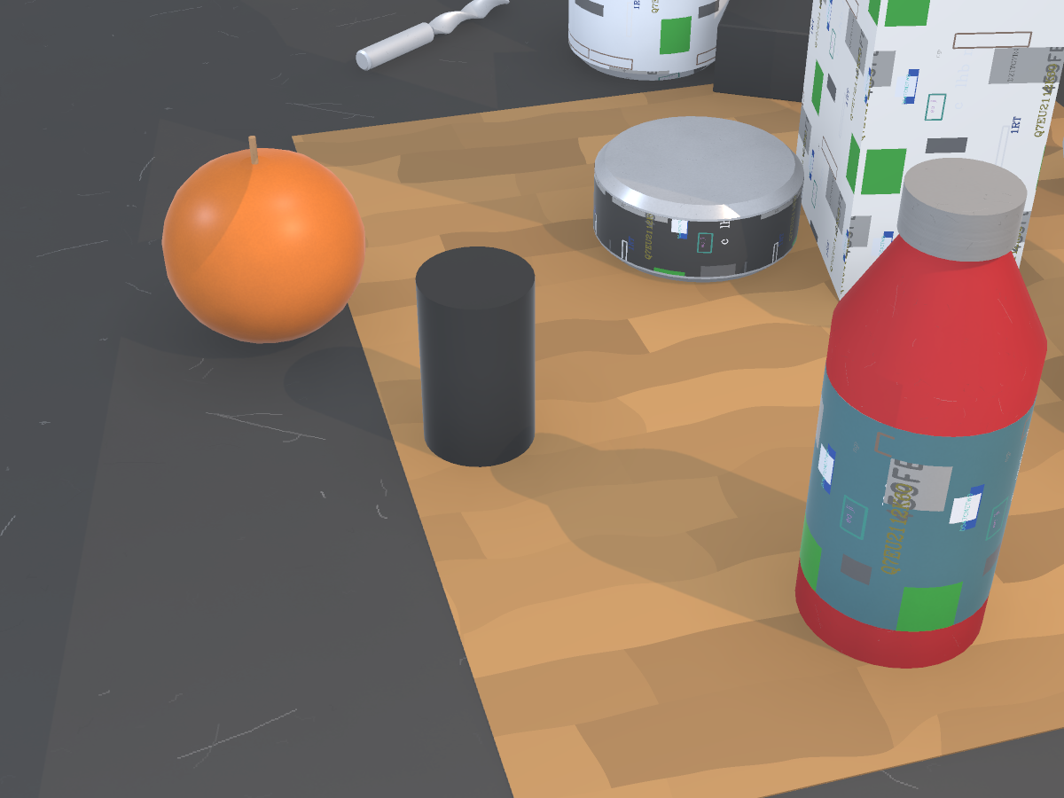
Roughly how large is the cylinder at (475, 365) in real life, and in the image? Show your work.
Actual span ~ 7.4 cm
Endpoints: (475, 246), (475, 466)
Span in pixels = 466 - 246 = 220 px
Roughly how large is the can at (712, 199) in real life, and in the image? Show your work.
Actual span ~ 8.3 cm
Endpoints: (594, 194), (801, 203)
Span in pixels = sqrt((801 - 594)**2 + (203 - 194)**2) = 207 px
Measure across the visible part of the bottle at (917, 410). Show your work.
Actual span ~ 5.5 cm
Endpoints: (822, 388), (1027, 435)
Span in pixels = sqrt((1027 - 822)**2 + (435 - 388)**2) = 210 px
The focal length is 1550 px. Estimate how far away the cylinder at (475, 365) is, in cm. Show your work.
Depth = focal length * actual span / span in pixels = 1550 * 7.4 / 220 = 52.1 cm
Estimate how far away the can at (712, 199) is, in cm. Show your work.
Depth = focal length * actual span / span in pixels = 1550 * 8.3 / 207 = 62.1 cm
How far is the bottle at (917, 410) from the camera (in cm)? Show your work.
Depth = focal length * actual span / span in pixels = 1550 * 5.5 / 210 = 40.6 cm
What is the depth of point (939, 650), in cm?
44.6
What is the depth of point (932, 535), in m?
0.42
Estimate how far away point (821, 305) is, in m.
0.60
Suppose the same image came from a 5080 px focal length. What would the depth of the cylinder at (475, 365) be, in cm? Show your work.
Depth = focal length * actual span / span in pixels = 5080 * 7.4 / 220 = 170.9 cm
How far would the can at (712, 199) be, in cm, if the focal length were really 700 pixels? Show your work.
Depth = focal length * actual span / span in pixels = 700 * 8.3 / 207 = 28.1 cm
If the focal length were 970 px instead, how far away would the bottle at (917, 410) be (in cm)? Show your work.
Depth = focal length * actual span / span in pixels = 970 * 5.5 / 210 = 25.4 cm
